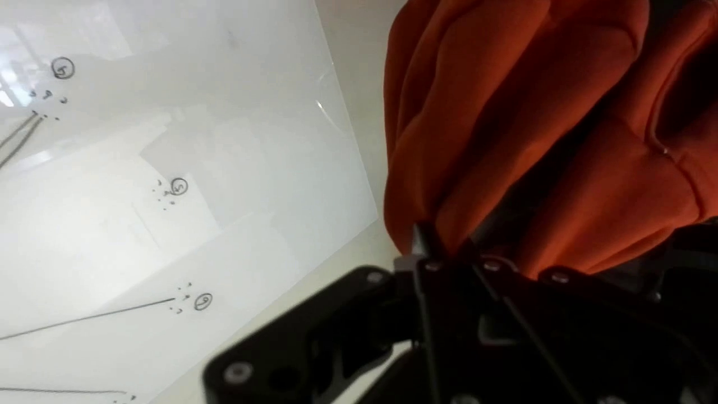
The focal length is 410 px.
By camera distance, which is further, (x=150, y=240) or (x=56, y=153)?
(x=150, y=240)

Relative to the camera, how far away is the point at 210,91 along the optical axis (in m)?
0.789

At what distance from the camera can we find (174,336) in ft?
2.757

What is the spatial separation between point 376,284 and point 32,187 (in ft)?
2.303

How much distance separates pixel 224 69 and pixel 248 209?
11.50 inches

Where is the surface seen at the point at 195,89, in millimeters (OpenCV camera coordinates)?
(-311, -212, 766)

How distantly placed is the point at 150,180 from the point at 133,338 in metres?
0.305

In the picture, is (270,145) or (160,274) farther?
(270,145)

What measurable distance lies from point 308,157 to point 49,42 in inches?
20.98

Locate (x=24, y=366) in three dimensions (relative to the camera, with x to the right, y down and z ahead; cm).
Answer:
(-53.8, 25.9, 65.6)

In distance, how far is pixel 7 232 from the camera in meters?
0.604

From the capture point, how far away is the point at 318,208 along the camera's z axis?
1062 millimetres

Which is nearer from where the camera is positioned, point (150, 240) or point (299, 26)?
point (150, 240)

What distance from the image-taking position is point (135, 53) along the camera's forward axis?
68.2 cm

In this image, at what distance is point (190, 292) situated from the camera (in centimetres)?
84.5

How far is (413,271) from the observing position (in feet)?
0.421

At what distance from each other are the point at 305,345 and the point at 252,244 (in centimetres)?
87.7

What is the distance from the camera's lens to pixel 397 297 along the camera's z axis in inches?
4.77

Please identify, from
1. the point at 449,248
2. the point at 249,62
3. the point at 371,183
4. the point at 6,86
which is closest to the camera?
the point at 449,248

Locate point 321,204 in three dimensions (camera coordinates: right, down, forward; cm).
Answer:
(-10.6, 0.3, 106.5)

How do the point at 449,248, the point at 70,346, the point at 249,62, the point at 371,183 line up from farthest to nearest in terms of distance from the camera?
the point at 371,183 → the point at 249,62 → the point at 70,346 → the point at 449,248

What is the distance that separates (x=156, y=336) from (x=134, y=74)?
494 millimetres

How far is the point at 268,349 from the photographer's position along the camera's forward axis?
0.296 feet
